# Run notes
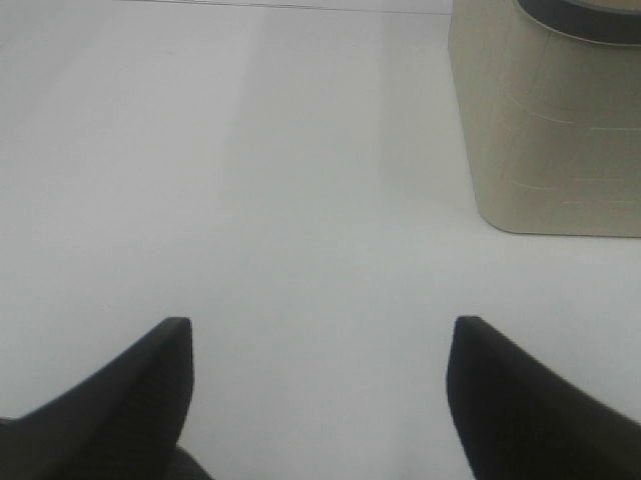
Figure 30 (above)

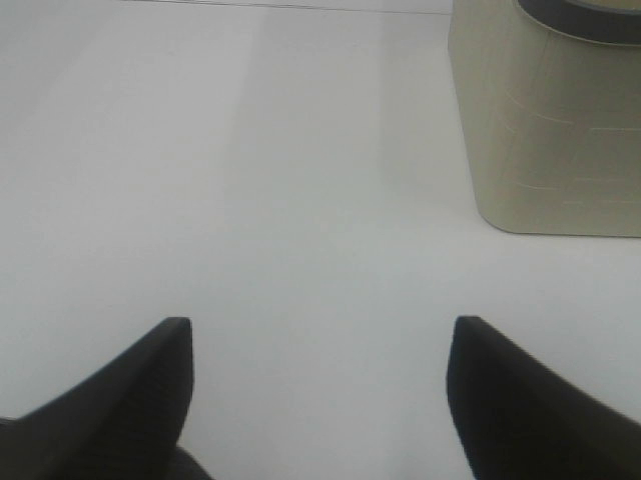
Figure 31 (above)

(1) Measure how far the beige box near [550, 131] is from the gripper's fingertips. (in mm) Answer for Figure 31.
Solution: 280 mm
